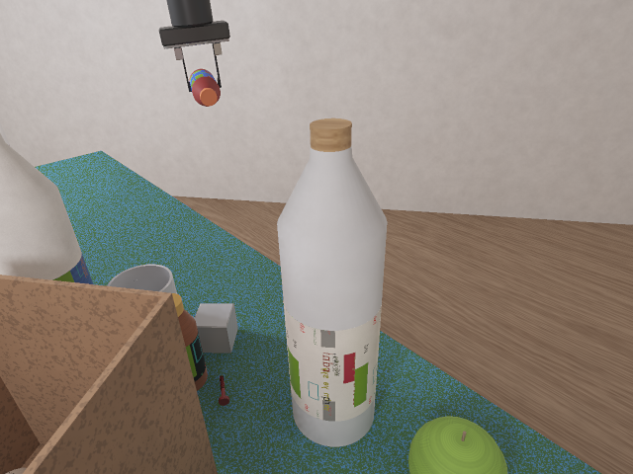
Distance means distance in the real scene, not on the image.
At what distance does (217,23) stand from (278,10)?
1811mm

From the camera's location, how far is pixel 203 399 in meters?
0.464

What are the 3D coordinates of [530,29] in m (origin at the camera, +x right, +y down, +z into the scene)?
(1.066, -1.043, 2.137)

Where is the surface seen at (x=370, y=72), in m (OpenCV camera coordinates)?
(0.302, -0.939, 2.381)

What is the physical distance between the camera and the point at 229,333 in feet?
1.697

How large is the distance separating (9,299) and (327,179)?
25.8 centimetres

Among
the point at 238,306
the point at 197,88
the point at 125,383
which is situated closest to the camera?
the point at 125,383

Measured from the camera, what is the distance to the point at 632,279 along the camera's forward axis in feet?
6.791

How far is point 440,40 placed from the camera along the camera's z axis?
2236 mm

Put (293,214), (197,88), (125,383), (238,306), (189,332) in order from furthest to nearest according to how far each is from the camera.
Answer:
(197,88)
(238,306)
(189,332)
(293,214)
(125,383)

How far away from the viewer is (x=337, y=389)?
1.221 ft

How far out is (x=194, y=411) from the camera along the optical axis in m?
0.322

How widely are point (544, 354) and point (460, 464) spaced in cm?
157.3

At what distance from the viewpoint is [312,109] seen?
8.363ft

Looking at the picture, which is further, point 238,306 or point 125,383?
point 238,306

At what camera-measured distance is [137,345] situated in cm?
23.9

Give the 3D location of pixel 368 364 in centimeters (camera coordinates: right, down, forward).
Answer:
(4.6, 11.5, 37.4)

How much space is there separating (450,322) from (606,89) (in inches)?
58.78

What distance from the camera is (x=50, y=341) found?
0.320 meters

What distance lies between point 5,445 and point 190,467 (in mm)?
198

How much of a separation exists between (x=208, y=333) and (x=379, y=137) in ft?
7.335

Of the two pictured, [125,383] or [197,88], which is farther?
[197,88]
